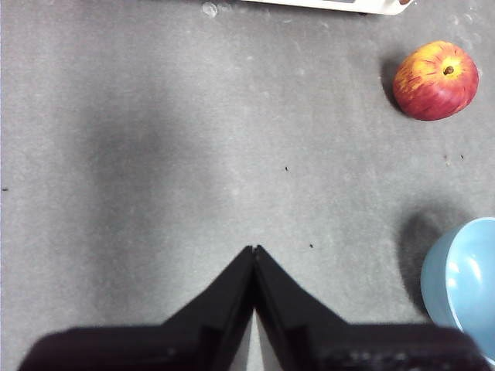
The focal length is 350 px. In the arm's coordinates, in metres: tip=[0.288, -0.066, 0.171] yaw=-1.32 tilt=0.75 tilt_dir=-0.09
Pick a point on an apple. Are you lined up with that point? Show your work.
Apple: pixel (435, 80)
Where the gripper would land if lowered vertically: (193, 292)
Gap right in the picture ~ 0.209 m
Gap up in the picture ~ 0.191 m
Picture right, in the arm's axes = (cos(yaw), sin(yaw)) = (cos(-1.32), sin(-1.32)) = (0.248, -0.969)
Picture up, in the arm's axes = (-sin(yaw), cos(yaw)) = (0.969, 0.248)
Move = gap right * picture right + gap up * picture up = 0.209 * (0.248, -0.969) + 0.191 * (0.969, 0.248) = (0.237, -0.155) m
Goal = tip + move = (0.288, -0.066) + (0.237, -0.155) = (0.525, -0.221) m
Distance to move = sqrt(0.237**2 + (-0.155)**2) = 0.283 m
Lined up (within 0.02 m)? 0.283 >= 0.02, so no
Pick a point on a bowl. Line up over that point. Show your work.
Bowl: pixel (464, 281)
Where the gripper would land if lowered vertically: (193, 292)
Gap right in the picture ~ 0.259 m
Gap up in the picture ~ 0.012 m
Picture right, in the arm's axes = (cos(yaw), sin(yaw)) = (cos(-1.32), sin(-1.32)) = (0.248, -0.969)
Picture up, in the arm's axes = (-sin(yaw), cos(yaw)) = (0.969, 0.248)
Move = gap right * picture right + gap up * picture up = 0.259 * (0.248, -0.969) + 0.012 * (0.969, 0.248) = (0.076, -0.248) m
Goal = tip + move = (0.288, -0.066) + (0.076, -0.248) = (0.364, -0.314) m
Distance to move = sqrt(0.076**2 + (-0.248)**2) = 0.259 m
Lined up before the move (within 0.02 m)? 0.259 >= 0.02, so no
